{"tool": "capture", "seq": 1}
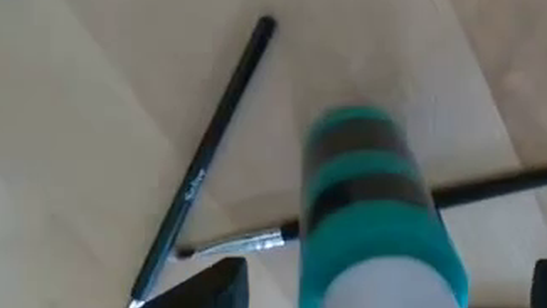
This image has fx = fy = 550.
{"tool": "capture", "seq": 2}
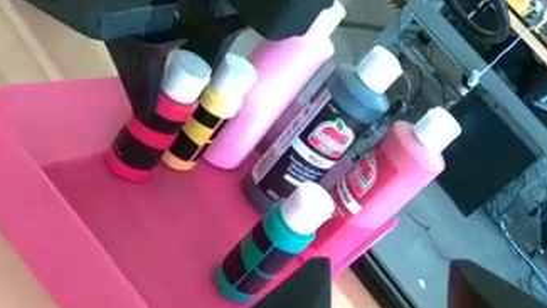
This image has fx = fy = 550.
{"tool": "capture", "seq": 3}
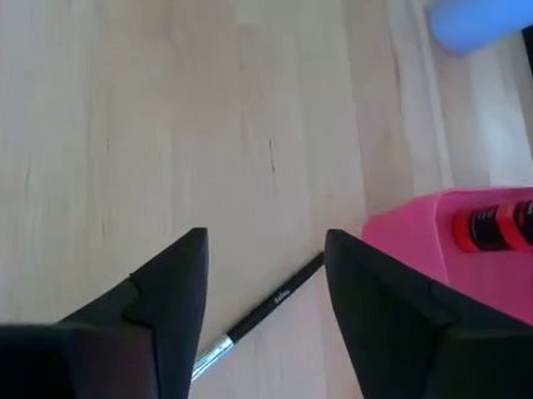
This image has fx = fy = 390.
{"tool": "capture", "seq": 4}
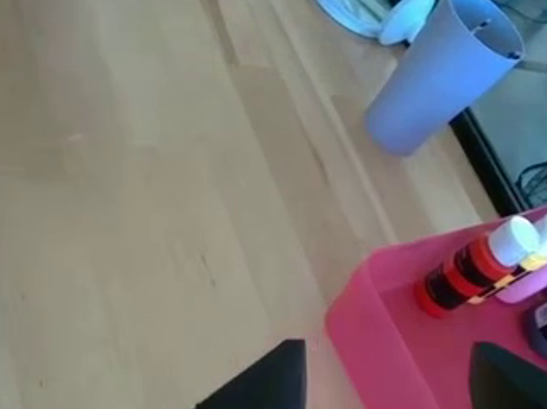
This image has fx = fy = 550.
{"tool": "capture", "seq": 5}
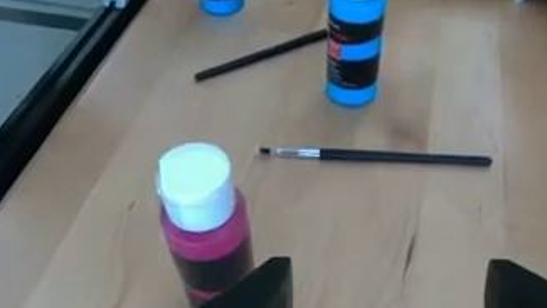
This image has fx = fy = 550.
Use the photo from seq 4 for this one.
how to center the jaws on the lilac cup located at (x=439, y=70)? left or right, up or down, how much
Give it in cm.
I'd say 6.3 cm right and 5.2 cm up.
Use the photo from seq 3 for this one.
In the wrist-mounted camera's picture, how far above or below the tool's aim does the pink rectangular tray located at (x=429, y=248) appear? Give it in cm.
5.3 cm down in the tool frame.
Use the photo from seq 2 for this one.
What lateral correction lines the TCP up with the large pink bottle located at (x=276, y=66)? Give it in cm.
6.1 cm left.
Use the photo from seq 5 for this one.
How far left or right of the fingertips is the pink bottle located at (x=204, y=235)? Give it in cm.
It's 6.3 cm left.
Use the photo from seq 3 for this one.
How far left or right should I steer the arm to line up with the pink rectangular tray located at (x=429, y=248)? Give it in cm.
9.4 cm right to line up with the pink rectangular tray located at (x=429, y=248).
